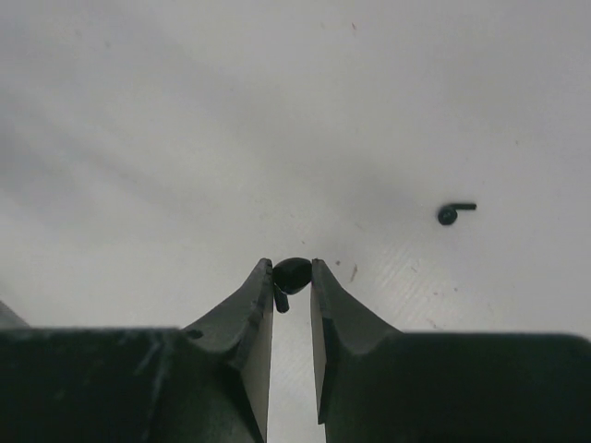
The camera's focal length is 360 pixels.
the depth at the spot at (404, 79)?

I'd say 30.8 cm.

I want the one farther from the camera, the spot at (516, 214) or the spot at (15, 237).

The spot at (15, 237) is the more distant one.

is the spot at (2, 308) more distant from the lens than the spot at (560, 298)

Yep.

